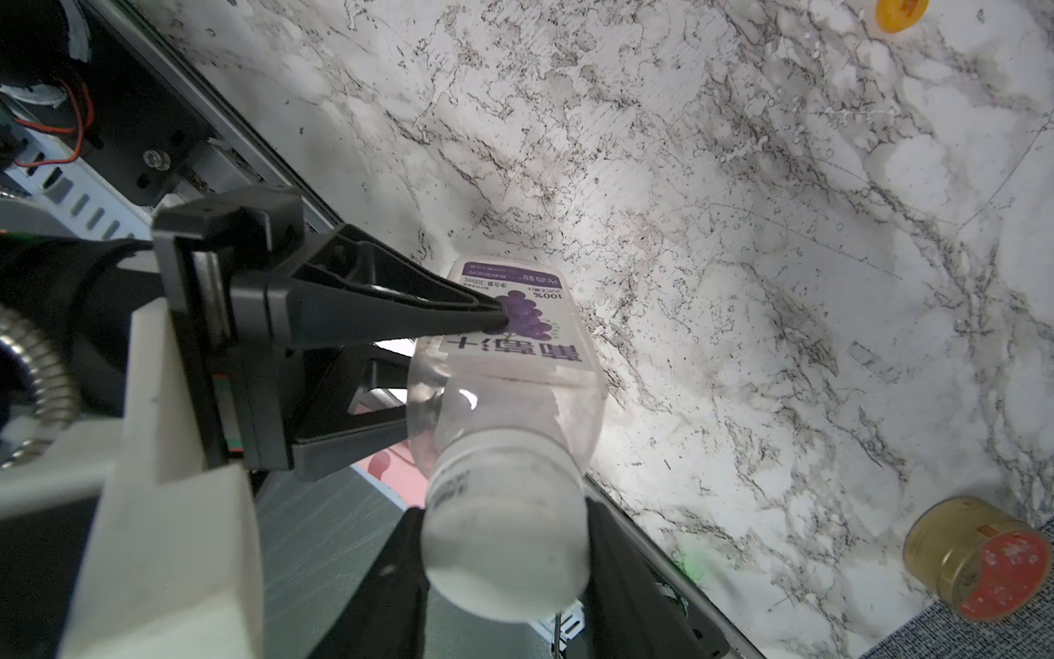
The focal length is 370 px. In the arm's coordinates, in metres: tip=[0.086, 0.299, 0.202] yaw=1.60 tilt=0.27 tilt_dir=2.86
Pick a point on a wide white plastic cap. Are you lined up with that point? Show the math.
Wide white plastic cap: pixel (506, 529)
Going straight down, the gripper lands at: (515, 530)
Gap right in the image: about -0.004 m
Gap up in the image: about 0.014 m
Image right, in the arm's axes = (cos(yaw), sin(yaw)) = (cos(1.60), sin(1.60)) = (-0.029, 1.000)
Image up, in the arm's axes = (-sin(yaw), cos(yaw)) = (-1.000, -0.029)
Move = gap right * image right + gap up * image up = -0.004 * (-0.029, 1.000) + 0.014 * (-1.000, -0.029) = (-0.014, -0.004) m
Target = tip + move = (0.086, 0.299) + (-0.014, -0.004) = (0.072, 0.295) m
Length of the move = sqrt((-0.014)^2 + (-0.004)^2) = 0.015 m
Lined up (within 0.02 m)? 0.015 < 0.02, so yes
